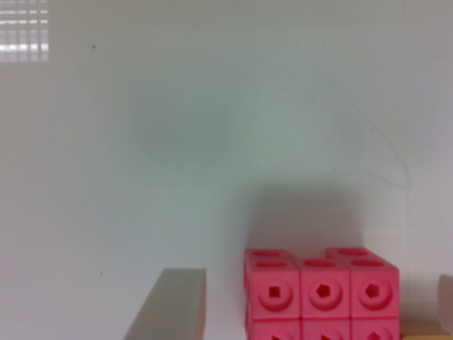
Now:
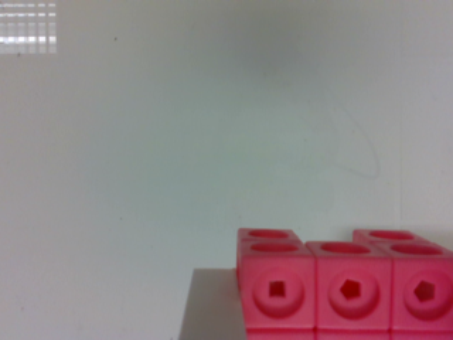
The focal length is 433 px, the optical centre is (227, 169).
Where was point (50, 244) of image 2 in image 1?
[4, 306]
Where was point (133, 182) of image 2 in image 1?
[114, 222]
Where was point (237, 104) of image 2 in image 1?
[249, 118]
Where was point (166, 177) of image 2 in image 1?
[157, 215]
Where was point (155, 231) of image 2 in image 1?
[142, 287]
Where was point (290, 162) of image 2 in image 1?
[320, 193]
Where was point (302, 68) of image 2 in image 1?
[333, 71]
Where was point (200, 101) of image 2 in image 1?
[200, 115]
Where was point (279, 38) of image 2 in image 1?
[303, 32]
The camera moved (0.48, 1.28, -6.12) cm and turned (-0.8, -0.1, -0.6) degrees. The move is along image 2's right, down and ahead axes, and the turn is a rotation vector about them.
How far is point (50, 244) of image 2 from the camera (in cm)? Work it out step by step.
Same point in image 1: (4, 306)
Lens distortion: small
Without the rotation = (4, 306) rotated by (0.8, 0.1, 0.6) degrees = (5, 297)
Parallax in y = 297 - 244 = 53 px
Pixels from centre = 297 - 169 = 128 px
Depth = (focal length * move down - pixels from centre * move ahead) / parallax = (433 * 1.28 - 128 * (-6.12)) / 53 = (554.24 - (-783.36)) / 53 = 1337.6 / 53 = 25.2 cm
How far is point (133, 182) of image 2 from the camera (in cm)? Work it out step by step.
Same point in image 1: (114, 222)
Lens distortion: small
Without the rotation = (114, 222) rotated by (0.8, 0.1, 0.6) degrees = (114, 215)
Parallax in y = 215 - 182 = 33 px
Pixels from centre = 215 - 169 = 46 px
Depth = (focal length * move down - pixels from centre * move ahead) / parallax = (433 * 1.28 - 46 * (-6.12)) / 33 = (554.24 - (-281.52)) / 33 = 835.76 / 33 = 25.3 cm
